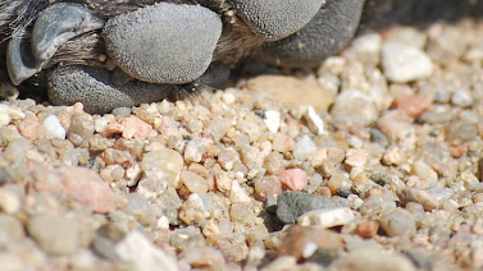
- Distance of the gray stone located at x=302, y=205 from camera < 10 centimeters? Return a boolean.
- false
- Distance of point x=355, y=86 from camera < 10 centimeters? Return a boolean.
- false
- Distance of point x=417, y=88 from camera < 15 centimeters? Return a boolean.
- false
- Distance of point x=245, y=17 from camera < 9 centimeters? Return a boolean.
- false
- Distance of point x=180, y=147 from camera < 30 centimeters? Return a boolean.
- true
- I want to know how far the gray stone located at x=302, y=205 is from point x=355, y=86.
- 4 centimeters
